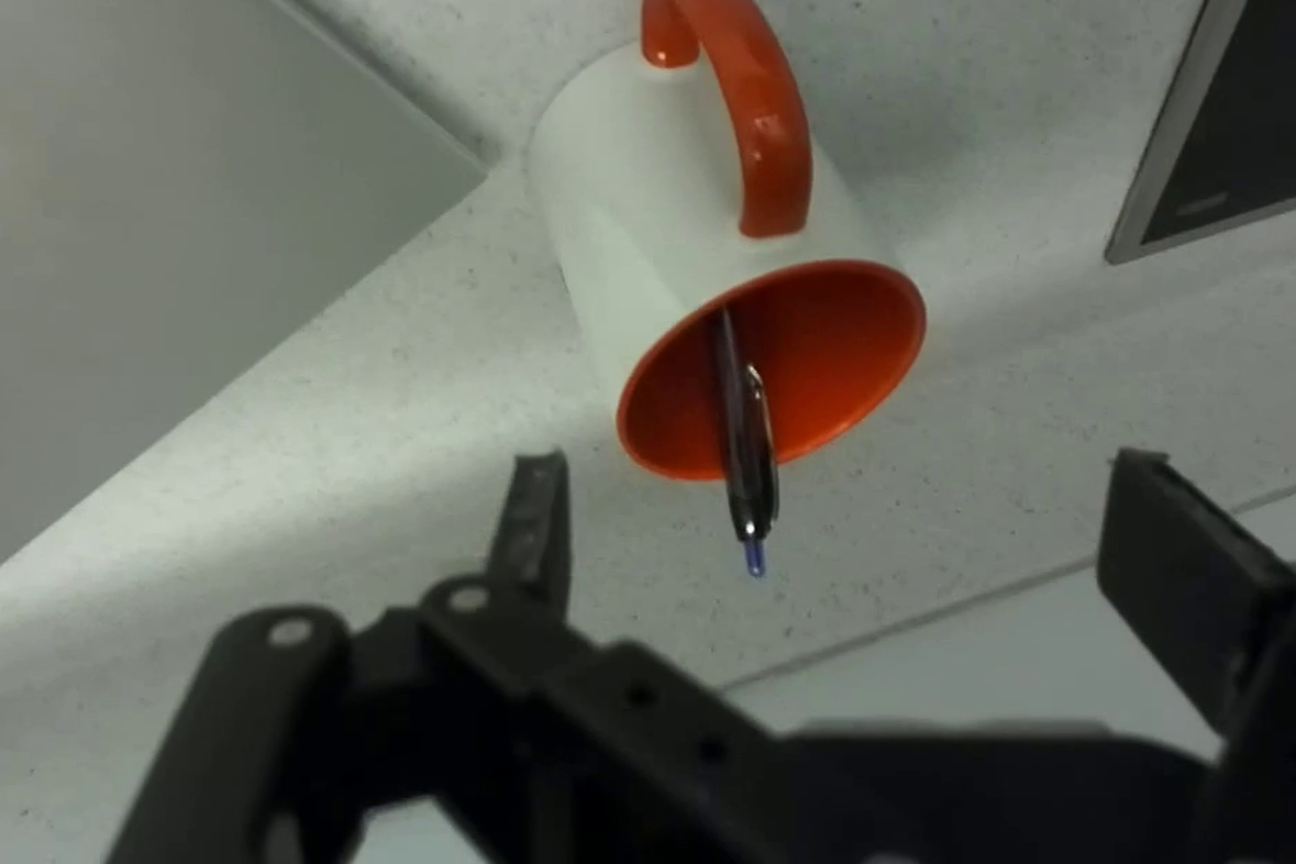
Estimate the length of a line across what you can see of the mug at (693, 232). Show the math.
True size ≈ 12.5 cm
Edges: (597, 60), (815, 448)
Size in pixels = √((815 - 597)² + (448 - 60)²) = 445 px
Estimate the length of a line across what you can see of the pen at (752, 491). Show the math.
True size ≈ 6.6 cm
Edges: (737, 337), (761, 577)
Size in pixels = √((761 - 737)² + (577 - 337)²) = 241 px
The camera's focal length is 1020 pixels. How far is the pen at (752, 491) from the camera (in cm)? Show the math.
Distance = focal length × true size / size in pixels = 1020 × 6.6 / 241 = 27.9 cm
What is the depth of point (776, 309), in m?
0.299
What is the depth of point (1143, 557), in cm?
14.9
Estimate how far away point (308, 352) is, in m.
0.340
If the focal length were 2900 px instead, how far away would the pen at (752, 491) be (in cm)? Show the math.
Distance = focal length × true size / size in pixels = 2900 × 6.6 / 241 = 79.4 cm
